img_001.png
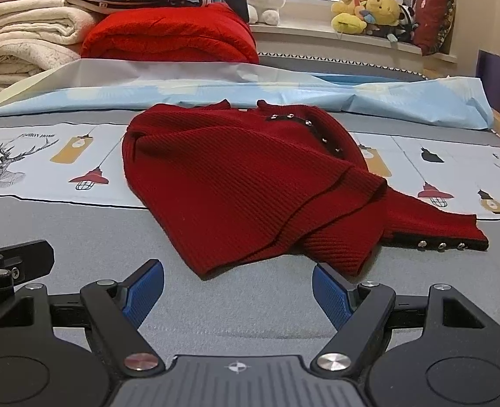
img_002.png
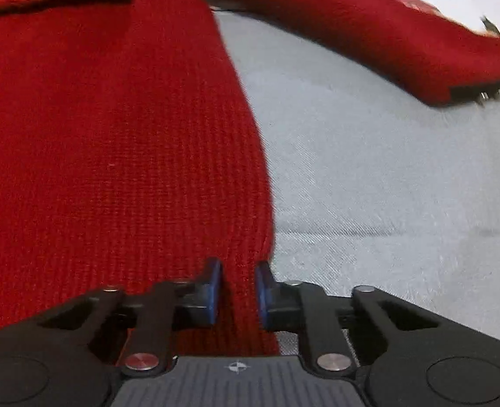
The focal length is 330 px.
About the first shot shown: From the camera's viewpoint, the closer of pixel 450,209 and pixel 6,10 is pixel 450,209.
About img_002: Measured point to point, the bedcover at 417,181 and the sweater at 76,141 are 8.7 in apart.
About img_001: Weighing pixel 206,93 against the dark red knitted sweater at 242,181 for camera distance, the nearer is the dark red knitted sweater at 242,181.
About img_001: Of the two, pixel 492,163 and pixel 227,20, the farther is pixel 227,20.
